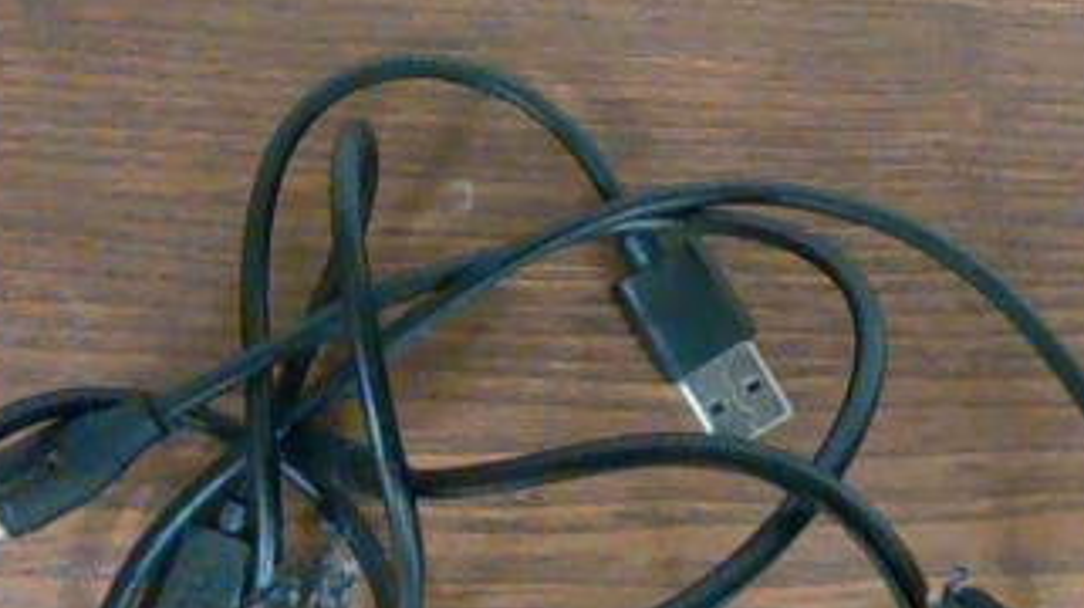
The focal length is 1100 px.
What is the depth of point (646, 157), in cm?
17.5
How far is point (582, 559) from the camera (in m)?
0.160
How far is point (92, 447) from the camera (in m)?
0.147
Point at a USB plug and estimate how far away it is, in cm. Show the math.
Location: (677, 298)
Opposite edges: (652, 260), (762, 434)
Apparent size = sqrt((762 - 652)^2 + (434 - 260)^2) = 206 px
Actual size ≈ 3.1 cm
Distance from the camera = focal length * actual size / apparent size = 1100 * 3.1 / 206 = 16.6 cm
